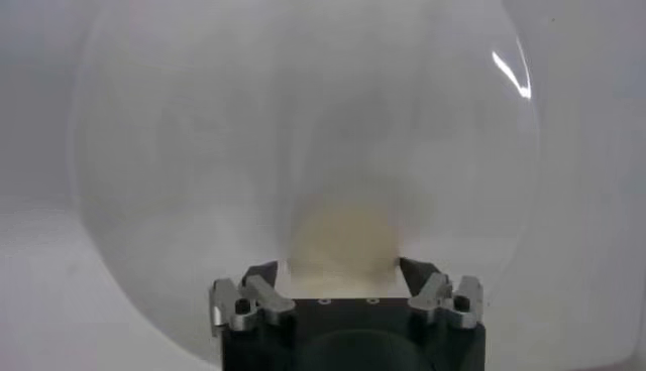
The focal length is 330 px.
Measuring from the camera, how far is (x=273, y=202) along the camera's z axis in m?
0.230

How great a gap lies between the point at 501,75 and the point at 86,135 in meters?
0.275

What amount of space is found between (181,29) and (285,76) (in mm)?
67

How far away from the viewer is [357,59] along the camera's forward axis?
230 millimetres

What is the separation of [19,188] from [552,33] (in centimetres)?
39.8

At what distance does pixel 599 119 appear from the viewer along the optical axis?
295 millimetres

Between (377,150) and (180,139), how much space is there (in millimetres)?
134

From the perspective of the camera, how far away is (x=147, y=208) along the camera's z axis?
20.9cm

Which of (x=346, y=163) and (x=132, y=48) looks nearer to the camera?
(x=132, y=48)

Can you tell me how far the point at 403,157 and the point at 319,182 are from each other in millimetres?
67

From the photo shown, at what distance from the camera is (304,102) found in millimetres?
226

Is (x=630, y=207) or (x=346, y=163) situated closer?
(x=346, y=163)

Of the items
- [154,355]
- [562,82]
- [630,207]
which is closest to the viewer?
[154,355]

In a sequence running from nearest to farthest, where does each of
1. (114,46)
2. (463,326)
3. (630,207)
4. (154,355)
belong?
1. (463,326)
2. (114,46)
3. (154,355)
4. (630,207)

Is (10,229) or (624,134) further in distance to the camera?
(624,134)

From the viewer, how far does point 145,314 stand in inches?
8.53

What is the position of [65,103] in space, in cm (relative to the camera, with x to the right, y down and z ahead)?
(-15.6, -5.3, 19.7)

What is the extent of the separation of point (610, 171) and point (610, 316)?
0.148 metres

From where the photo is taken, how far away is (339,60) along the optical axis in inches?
8.95

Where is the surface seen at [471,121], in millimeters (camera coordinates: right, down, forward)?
(111, -53, 252)

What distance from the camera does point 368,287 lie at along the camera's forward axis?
0.840 ft

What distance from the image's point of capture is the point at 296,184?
0.764 feet

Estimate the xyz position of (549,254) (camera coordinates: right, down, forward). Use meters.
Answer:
(0.206, 0.058, 0.303)
